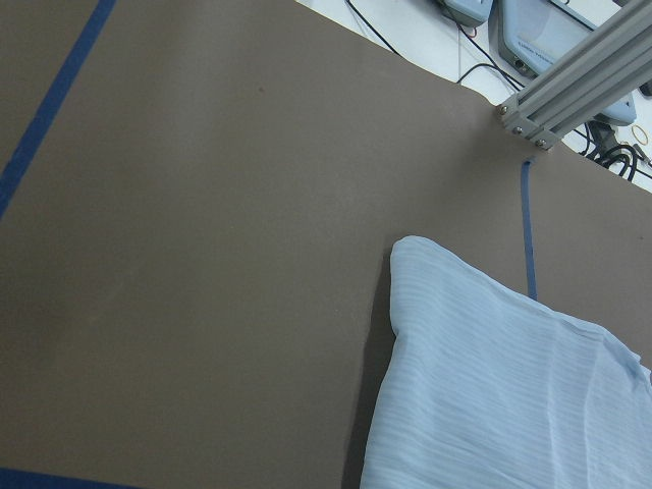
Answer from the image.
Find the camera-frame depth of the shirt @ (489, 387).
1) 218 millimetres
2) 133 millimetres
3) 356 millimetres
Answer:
3
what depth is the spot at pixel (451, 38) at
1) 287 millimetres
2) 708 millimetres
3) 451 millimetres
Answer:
2
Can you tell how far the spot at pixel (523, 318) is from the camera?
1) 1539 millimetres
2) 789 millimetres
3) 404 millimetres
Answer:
3
